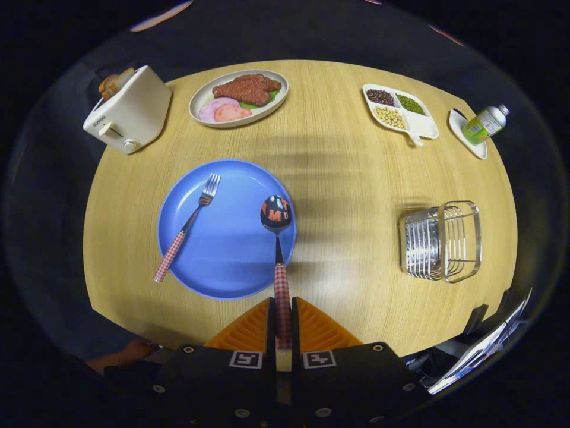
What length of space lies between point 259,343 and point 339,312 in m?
0.197

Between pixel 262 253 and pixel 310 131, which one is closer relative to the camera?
pixel 262 253

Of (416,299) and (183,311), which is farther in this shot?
(183,311)

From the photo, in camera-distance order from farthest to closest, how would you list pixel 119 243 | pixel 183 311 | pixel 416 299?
pixel 119 243
pixel 183 311
pixel 416 299

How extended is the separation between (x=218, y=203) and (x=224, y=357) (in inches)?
9.50

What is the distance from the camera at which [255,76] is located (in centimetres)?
30.4

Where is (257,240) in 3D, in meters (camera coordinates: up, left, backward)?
(-0.041, 0.036, -0.257)

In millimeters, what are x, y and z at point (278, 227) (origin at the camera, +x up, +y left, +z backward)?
(-19, 8, -239)

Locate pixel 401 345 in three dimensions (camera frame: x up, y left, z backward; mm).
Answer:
(-248, -197, -206)

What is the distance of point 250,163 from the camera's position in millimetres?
260

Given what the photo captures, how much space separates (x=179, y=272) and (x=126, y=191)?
234mm

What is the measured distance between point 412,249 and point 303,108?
1.046ft

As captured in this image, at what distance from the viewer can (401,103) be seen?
0.283 meters

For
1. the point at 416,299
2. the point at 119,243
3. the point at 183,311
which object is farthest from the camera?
the point at 119,243

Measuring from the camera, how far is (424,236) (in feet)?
0.626

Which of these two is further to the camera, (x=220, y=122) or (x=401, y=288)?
(x=220, y=122)

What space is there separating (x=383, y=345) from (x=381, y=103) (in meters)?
0.419

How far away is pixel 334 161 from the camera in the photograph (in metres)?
0.279

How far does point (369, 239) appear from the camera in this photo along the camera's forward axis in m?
0.250

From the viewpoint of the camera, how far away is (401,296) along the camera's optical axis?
0.746 feet

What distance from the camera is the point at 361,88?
316 millimetres

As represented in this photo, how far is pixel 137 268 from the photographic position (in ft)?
0.876

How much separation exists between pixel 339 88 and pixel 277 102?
0.161m
